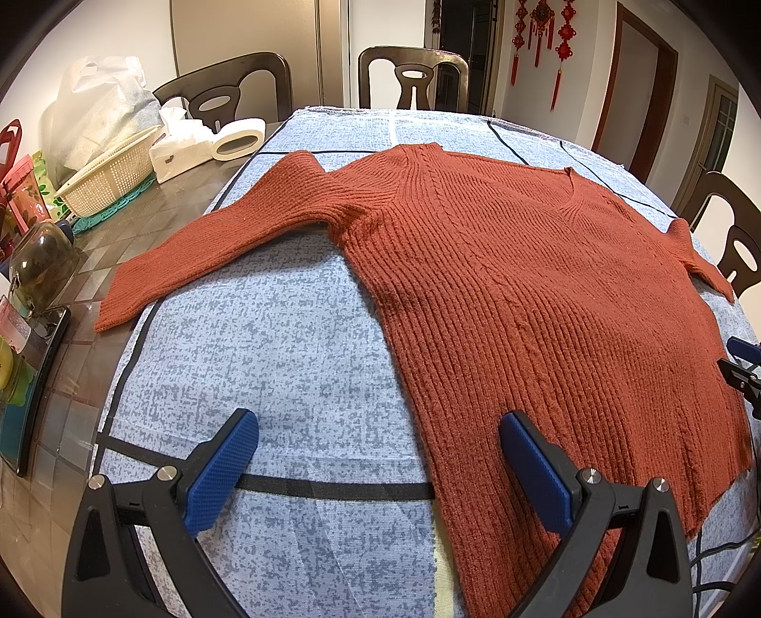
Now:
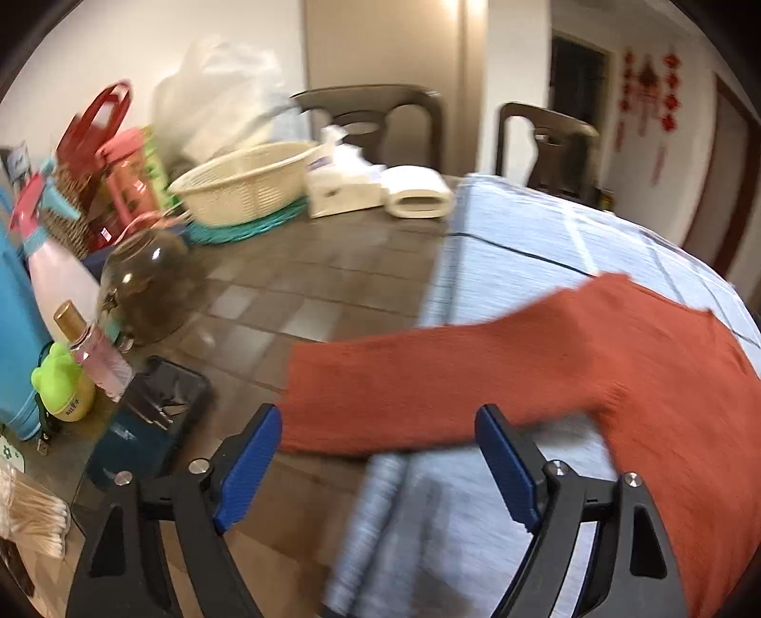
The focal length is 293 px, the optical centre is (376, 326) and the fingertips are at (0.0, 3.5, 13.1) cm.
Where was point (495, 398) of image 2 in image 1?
[225, 244]
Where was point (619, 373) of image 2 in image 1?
[362, 197]
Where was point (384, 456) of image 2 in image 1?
[146, 308]
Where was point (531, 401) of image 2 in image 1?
[250, 237]
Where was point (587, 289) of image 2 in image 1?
[371, 158]
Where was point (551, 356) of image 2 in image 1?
[281, 201]
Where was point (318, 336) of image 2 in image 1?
[135, 255]
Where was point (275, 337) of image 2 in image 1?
[112, 268]
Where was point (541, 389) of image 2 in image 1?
[263, 226]
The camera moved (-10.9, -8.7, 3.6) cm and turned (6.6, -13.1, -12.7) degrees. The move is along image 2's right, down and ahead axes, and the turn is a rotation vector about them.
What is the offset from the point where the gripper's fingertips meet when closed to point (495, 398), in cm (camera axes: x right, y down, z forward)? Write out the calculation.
Match in image 1: (225, 244)
Lens distortion: too large to triangulate
Depth by eye ≈ 14.8 cm
Right of the camera ≈ 6.5 cm
Down from the camera ≈ 4.0 cm
Offset = (right, down, depth) - fingertips = (6.5, 4.0, 14.8) - (0.0, 3.5, 13.1) = (6.5, 0.5, 1.7) cm
If I closed now, would that point be between the fingertips? no
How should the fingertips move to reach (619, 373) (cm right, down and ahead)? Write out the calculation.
Match in image 1: (362, 197)
Lens distortion: too large to triangulate
Depth by eye ≈ 13.8 cm
Right of the camera ≈ 15.6 cm
Down from the camera ≈ 3.0 cm
Offset = (right, down, depth) - fingertips = (15.6, 3.0, 13.8) - (0.0, 3.5, 13.1) = (15.6, -0.5, 0.7) cm
If I closed now, would that point be between the fingertips? no
